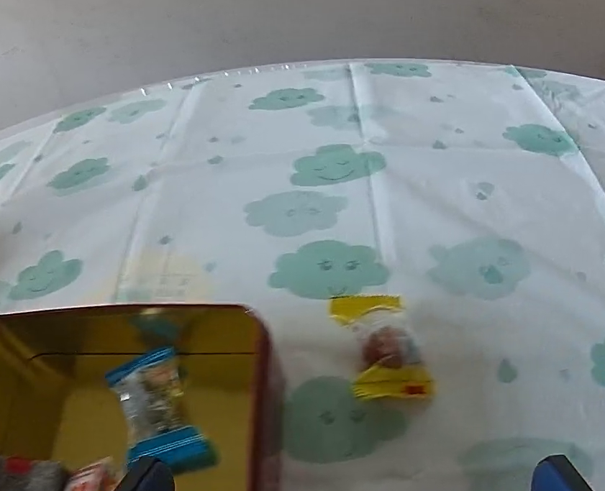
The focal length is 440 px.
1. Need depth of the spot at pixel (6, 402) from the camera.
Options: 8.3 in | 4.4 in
8.3 in
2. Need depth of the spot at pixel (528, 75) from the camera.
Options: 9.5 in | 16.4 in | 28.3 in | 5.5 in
16.4 in
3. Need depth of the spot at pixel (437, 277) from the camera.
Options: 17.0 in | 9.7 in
9.7 in
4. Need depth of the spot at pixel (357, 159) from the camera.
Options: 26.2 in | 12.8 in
12.8 in
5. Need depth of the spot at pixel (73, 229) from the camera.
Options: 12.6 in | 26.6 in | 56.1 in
12.6 in
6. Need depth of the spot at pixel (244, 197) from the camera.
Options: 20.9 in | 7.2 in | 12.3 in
12.3 in
